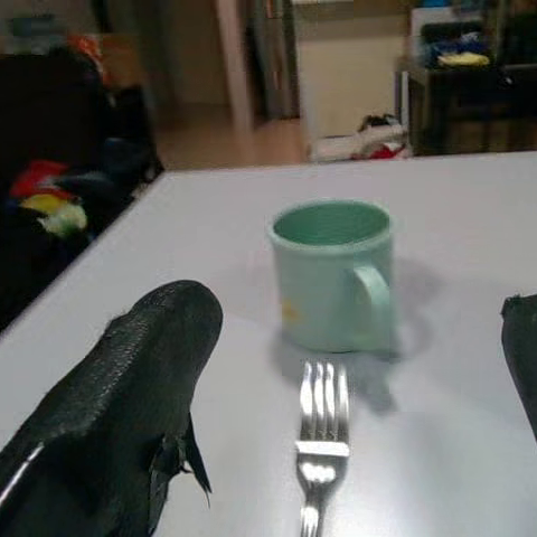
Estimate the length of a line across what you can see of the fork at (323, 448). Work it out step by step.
Actual span ≈ 2.6 cm
Opposite edges: (295, 448), (349, 448)
Apparent span = 349 - 295 = 54 px
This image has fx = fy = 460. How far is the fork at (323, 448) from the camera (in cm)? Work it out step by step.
Depth = focal length · actual span / apparent span = 460 · 2.6 / 54 = 22.1 cm
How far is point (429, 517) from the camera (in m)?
0.193
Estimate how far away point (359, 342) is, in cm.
27.1
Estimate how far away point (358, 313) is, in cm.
26.0
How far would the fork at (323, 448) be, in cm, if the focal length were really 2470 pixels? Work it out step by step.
Depth = focal length · actual span / apparent span = 2470 · 2.6 / 54 = 118.9 cm
